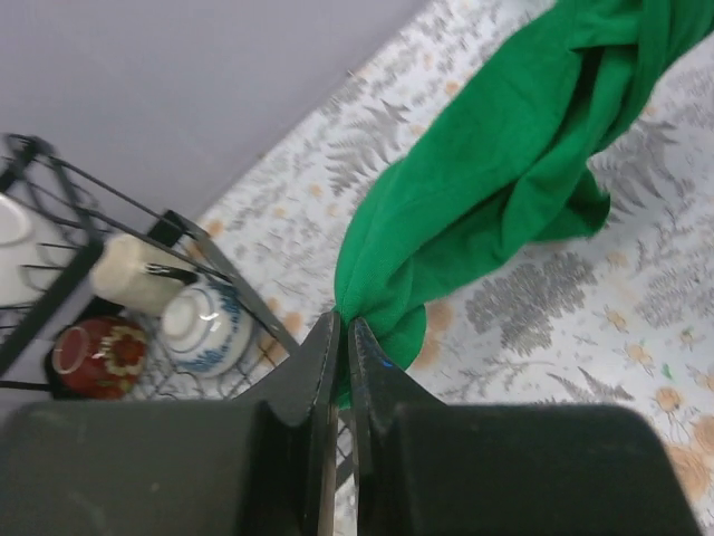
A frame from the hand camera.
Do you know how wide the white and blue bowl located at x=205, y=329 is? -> Maybe 4 inches.
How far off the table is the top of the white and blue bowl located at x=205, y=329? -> Its top is 3 inches up.
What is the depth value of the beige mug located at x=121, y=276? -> 20 inches.
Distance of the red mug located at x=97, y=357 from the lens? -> Close to 21 inches.
